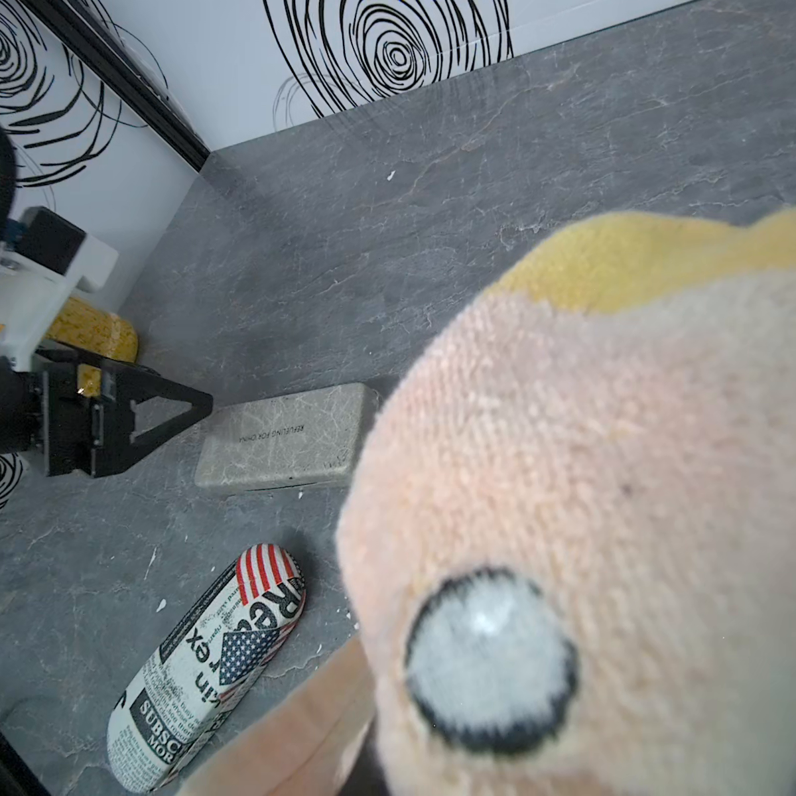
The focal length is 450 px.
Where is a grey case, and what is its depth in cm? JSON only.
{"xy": [289, 440], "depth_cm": 33.3}
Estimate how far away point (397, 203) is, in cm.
45.6
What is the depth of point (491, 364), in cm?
6.6
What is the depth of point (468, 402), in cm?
6.4
